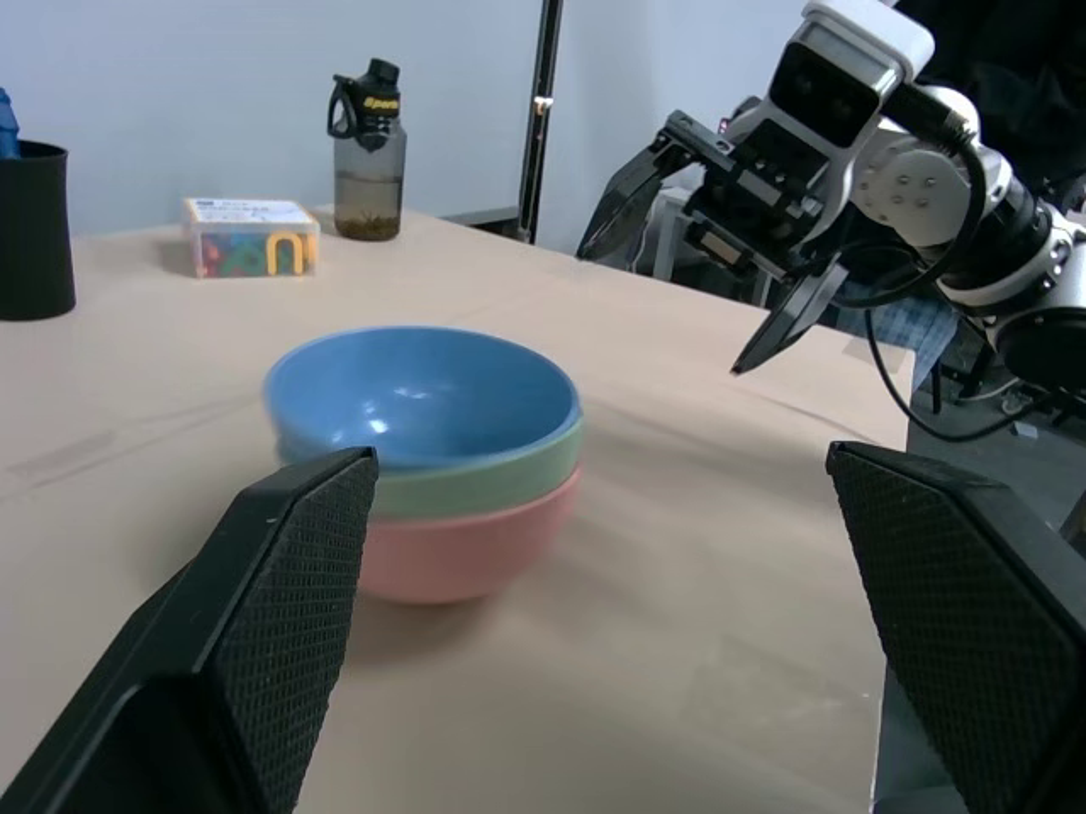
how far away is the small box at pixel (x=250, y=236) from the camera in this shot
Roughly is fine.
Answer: It's roughly 0.64 m from the lens.
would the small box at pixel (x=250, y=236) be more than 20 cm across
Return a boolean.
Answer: False
